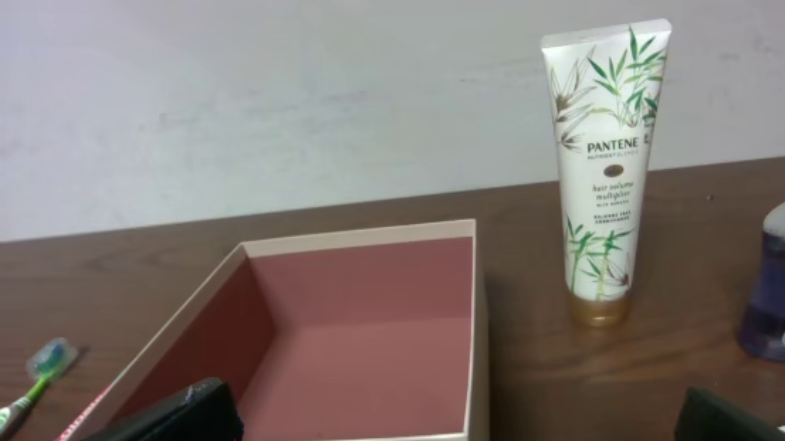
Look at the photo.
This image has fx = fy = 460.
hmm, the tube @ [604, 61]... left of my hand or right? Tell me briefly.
Should be right.

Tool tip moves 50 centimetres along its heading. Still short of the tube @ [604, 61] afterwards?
nope

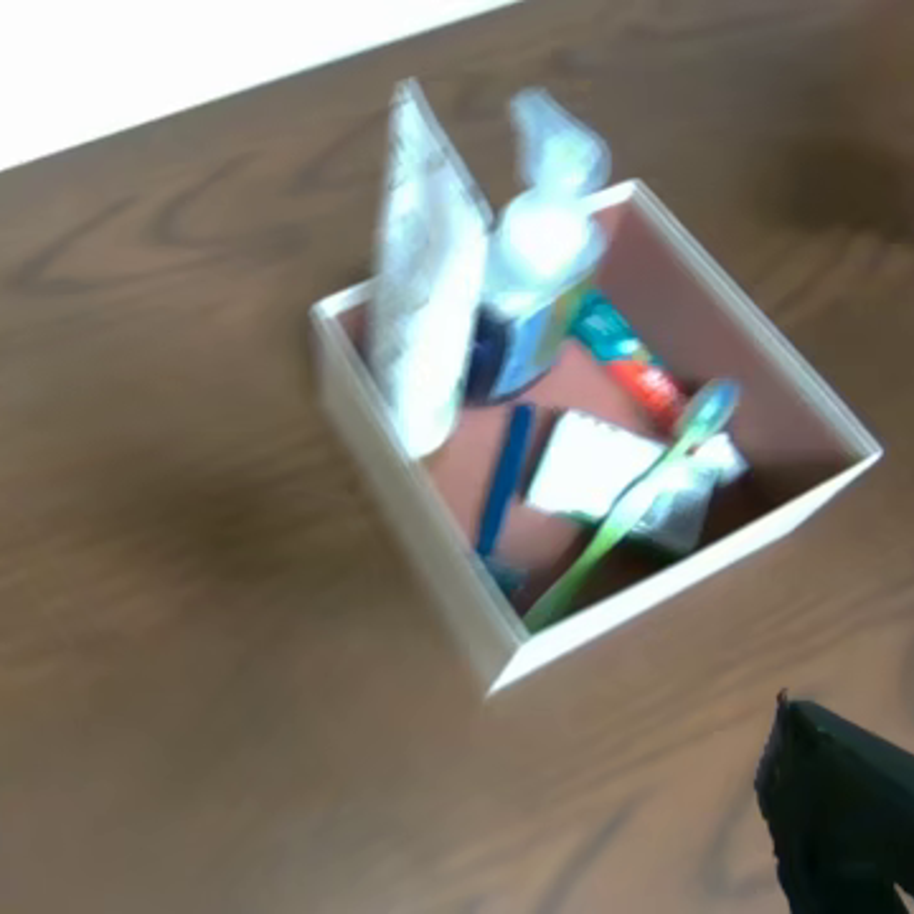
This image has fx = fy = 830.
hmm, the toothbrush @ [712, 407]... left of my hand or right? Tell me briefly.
Should be right.

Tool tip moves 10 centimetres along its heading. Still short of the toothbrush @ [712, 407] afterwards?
yep

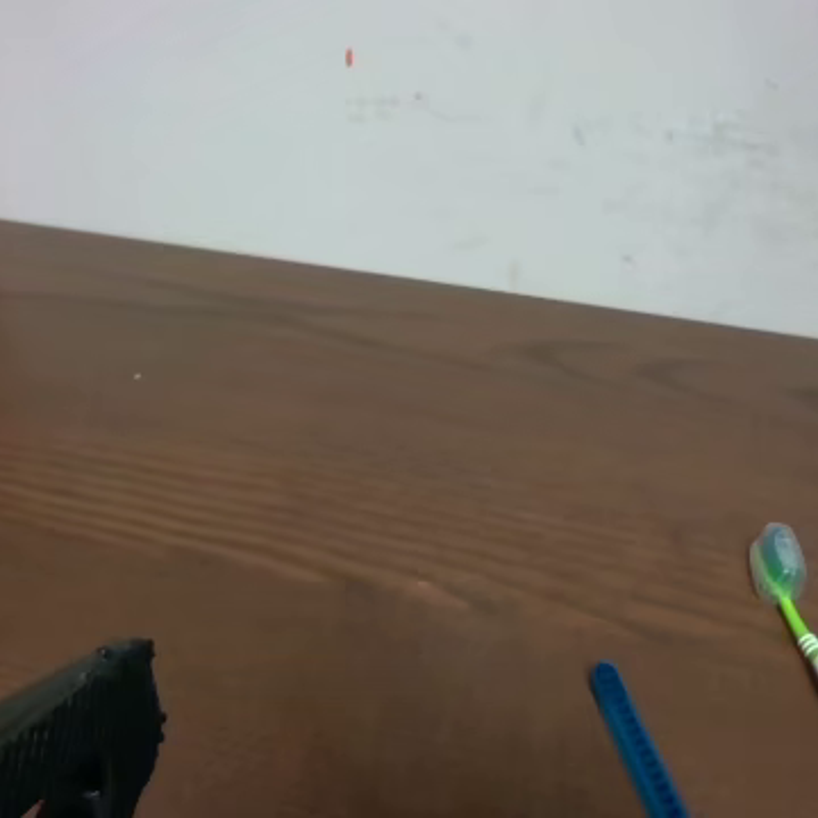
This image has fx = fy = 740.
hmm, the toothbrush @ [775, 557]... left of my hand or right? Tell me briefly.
Should be right.

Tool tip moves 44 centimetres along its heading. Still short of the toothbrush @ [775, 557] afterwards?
nope

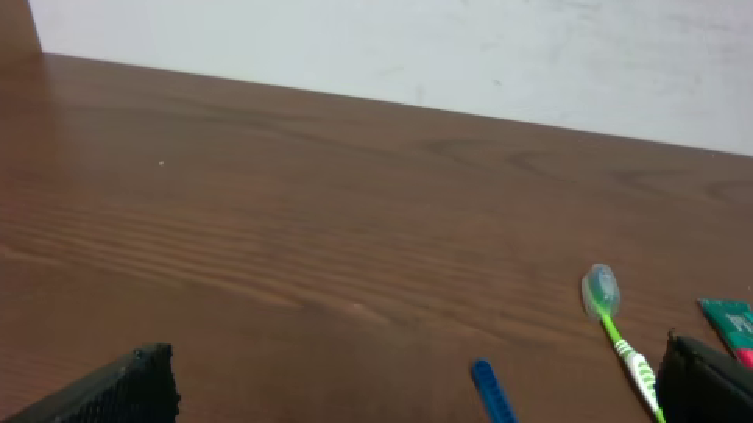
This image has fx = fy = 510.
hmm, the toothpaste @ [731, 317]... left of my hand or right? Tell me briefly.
Should be right.

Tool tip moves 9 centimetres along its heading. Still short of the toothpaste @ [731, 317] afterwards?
yep

